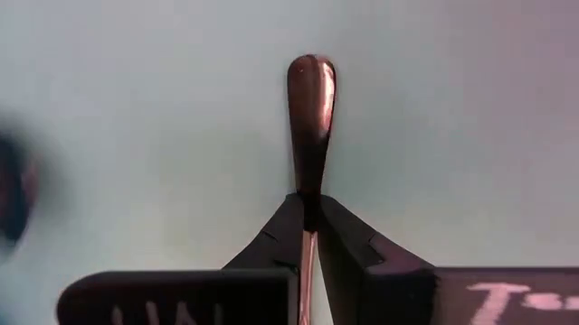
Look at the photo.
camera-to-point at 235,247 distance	0.121 m
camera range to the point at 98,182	0.123 m
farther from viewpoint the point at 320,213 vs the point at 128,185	the point at 128,185
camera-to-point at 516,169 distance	0.097 m
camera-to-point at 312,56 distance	0.096 m
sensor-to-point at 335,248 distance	0.078 m
